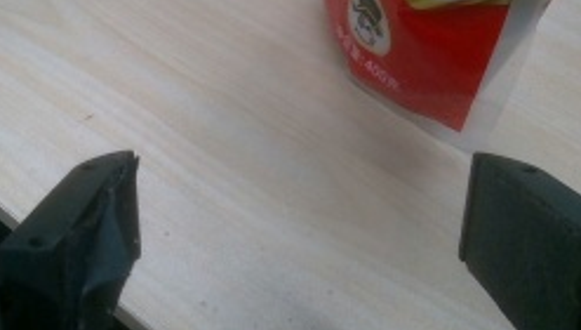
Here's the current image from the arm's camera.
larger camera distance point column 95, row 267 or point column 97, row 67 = Point column 97, row 67
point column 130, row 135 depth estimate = 161 mm
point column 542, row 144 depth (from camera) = 185 mm
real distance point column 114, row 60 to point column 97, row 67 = 6 mm
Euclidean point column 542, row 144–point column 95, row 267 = 165 mm
